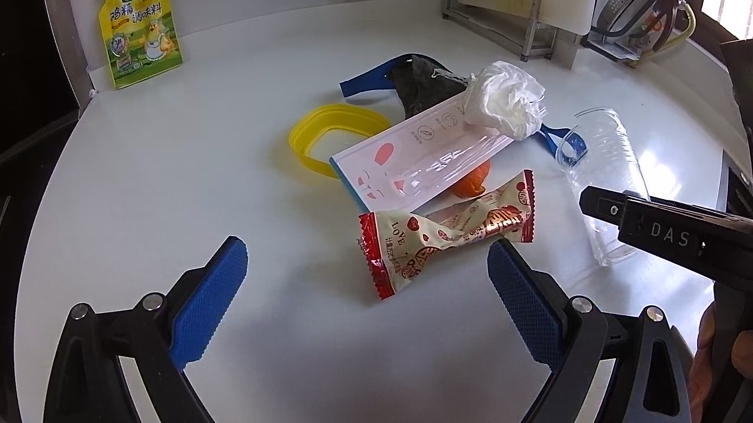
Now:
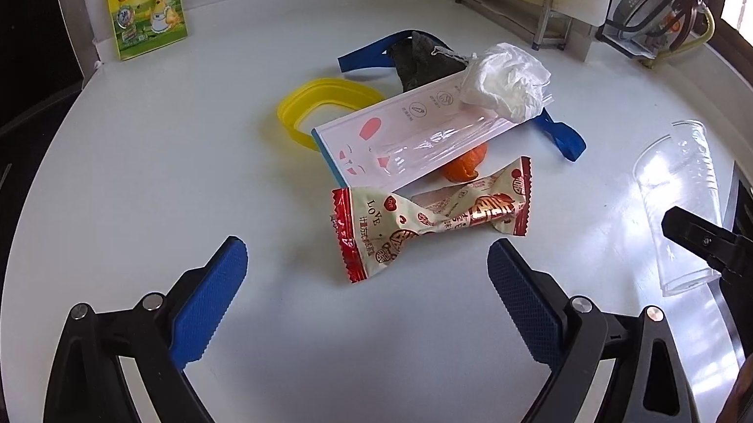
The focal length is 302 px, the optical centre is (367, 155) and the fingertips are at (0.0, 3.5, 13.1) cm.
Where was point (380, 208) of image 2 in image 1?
[404, 229]
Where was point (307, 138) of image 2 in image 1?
[320, 165]
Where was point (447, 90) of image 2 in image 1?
[451, 112]
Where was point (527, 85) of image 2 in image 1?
[526, 104]
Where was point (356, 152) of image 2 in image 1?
[373, 177]
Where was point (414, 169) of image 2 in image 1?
[428, 189]
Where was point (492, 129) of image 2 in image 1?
[494, 146]
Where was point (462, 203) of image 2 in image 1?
[475, 217]
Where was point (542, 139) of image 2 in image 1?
[540, 151]
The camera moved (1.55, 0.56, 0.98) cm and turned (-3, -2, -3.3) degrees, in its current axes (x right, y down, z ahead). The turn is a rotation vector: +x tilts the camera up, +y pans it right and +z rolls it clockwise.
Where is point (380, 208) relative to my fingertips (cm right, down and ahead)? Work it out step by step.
In image 1: (404, 229)
Lens distortion: small
With the camera's turn undone = (404, 229) rotated by (3, 2, 3.3) degrees = (410, 215)
Disparity in x = 410 - 380 = 30 px
Pixels from centre = 410 - 367 = 43 px
Depth = (focal length * move right - pixels from centre * move ahead) / disparity = (302 * 1.55 - 43 * 0.98) / 30 = (468.1 - 42.14) / 30 = 425.96 / 30 = 14.2 cm
Right of the camera = (x - centre x) * depth / focal length = (380 - 367) * 14.2 / 302 = 0.6 cm
Down from the camera = (y - centre y) * depth / focal length = (208 - 155) * 14.2 / 302 = 2.5 cm
Offset = (right, down, depth) - fingertips = (0.6, 2.5, 14.2) - (0.0, 3.5, 13.1) = (0.6, -1.0, 1.1) cm
Between the fingers? maybe
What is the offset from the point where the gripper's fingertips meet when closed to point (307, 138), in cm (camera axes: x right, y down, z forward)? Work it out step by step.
In image 1: (320, 165)
Lens distortion: small
With the camera's turn undone = (320, 165) rotated by (3, 2, 3.3) degrees = (331, 147)
Disparity in x = 331 - 307 = 24 px
Pixels from centre = 331 - 367 = -36 px
Depth = (focal length * move right - pixels from centre * move ahead) / disparity = (302 * 1.55 - (-36) * 0.98) / 24 = (468.1 - (-35.28)) / 24 = 503.38 / 24 = 21.0 cm
Right of the camera = (x - centre x) * depth / focal length = (307 - 367) * 21.0 / 302 = -4.2 cm
Down from the camera = (y - centre y) * depth / focal length = (138 - 155) * 21.0 / 302 = -1.2 cm
Offset = (right, down, depth) - fingertips = (-4.2, -1.2, 21.0) - (0.0, 3.5, 13.1) = (-4.2, -4.7, 7.9) cm
Between the fingers? no
